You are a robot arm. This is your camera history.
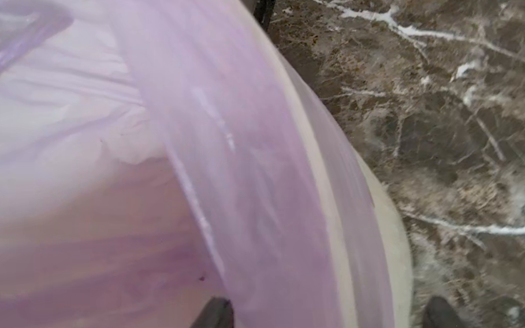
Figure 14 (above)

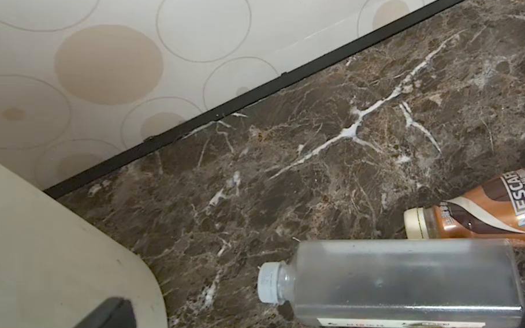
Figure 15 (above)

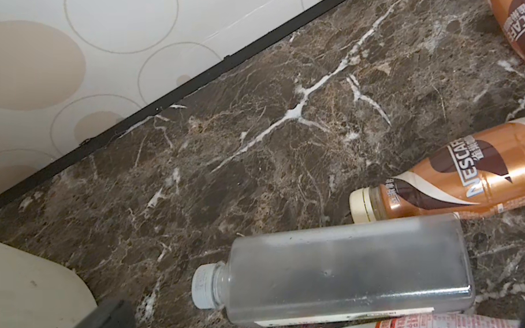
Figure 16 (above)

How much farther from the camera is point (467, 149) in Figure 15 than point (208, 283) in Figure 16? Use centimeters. 5.1
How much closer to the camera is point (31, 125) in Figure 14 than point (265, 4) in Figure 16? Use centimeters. 21.7
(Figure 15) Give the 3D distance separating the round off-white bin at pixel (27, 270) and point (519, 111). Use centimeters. 42.7
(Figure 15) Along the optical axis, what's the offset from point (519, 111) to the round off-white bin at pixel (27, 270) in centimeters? -11.1
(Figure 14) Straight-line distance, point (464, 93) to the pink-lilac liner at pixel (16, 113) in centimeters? 33.9
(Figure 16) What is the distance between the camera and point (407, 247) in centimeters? 26.5
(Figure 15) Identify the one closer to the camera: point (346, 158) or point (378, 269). point (378, 269)
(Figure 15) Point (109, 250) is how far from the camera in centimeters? 36.4
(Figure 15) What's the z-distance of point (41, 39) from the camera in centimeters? 40.6
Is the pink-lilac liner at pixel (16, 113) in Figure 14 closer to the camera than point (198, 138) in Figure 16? yes
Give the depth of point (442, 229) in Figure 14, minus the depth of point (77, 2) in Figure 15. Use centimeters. -5.1
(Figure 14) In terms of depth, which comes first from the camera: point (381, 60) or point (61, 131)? point (61, 131)
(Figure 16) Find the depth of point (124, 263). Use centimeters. 40.8
